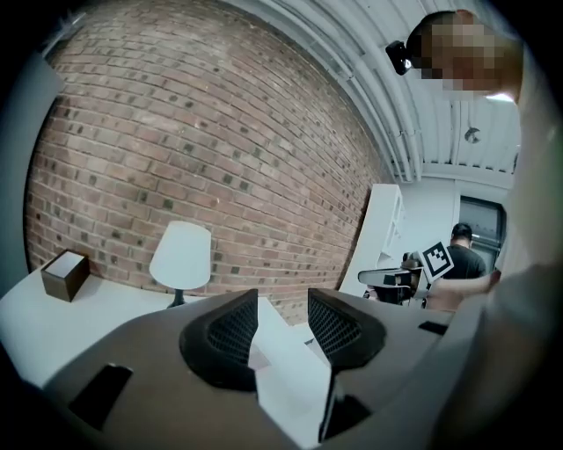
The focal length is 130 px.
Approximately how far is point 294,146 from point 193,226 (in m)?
0.64

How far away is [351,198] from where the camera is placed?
3.608 feet

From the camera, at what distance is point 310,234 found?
882mm

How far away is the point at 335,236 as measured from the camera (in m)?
1.06

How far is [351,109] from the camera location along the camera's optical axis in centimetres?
92.4

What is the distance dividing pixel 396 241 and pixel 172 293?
2188mm

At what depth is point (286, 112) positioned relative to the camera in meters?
0.61

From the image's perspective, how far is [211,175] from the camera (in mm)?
493

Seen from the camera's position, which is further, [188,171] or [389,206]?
[389,206]

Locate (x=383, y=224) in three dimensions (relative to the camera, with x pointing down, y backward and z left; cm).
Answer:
(0.9, -104.1, -92.1)

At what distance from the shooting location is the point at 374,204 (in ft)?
3.77

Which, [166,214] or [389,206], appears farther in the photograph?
[389,206]

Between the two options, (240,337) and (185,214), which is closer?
(240,337)

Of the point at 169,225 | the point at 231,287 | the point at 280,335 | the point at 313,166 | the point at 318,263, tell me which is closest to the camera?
the point at 169,225

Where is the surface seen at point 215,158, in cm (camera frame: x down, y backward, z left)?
(-27.2, -48.6, 28.0)

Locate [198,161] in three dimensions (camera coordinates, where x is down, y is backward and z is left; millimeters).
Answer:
(-251, -452, 337)

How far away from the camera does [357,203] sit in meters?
1.18

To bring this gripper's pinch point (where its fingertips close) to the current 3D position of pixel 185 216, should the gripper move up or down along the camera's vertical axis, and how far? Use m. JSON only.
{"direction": "up", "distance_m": 0.082}

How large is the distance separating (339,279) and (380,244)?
55.6 centimetres

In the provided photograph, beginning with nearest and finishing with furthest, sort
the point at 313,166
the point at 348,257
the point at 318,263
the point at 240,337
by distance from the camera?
the point at 240,337, the point at 313,166, the point at 318,263, the point at 348,257

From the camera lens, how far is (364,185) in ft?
3.99

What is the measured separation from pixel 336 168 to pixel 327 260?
29.45 inches

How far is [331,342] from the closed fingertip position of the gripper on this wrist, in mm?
56

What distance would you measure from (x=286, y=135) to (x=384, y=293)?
780 millimetres

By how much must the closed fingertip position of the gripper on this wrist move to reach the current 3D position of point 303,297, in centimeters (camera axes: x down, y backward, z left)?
(55.4, -88.6, -16.9)

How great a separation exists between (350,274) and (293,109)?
1409mm

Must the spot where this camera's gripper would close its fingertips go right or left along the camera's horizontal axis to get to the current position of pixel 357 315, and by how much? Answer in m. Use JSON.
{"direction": "right", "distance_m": 0.029}
